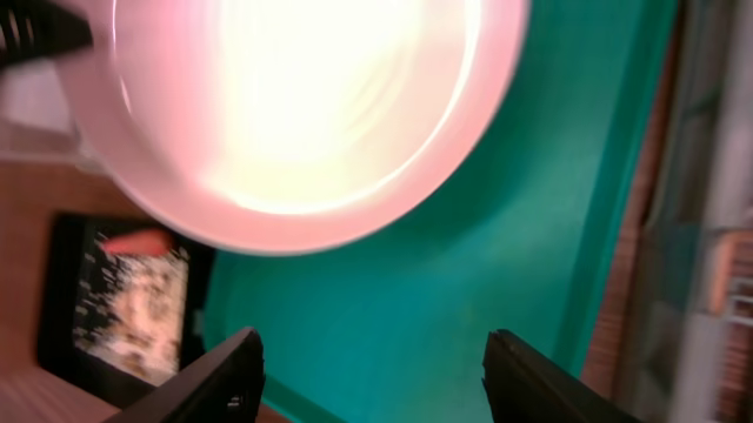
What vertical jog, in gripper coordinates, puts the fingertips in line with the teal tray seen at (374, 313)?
down: 4.7 inches
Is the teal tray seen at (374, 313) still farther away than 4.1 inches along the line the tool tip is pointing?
yes
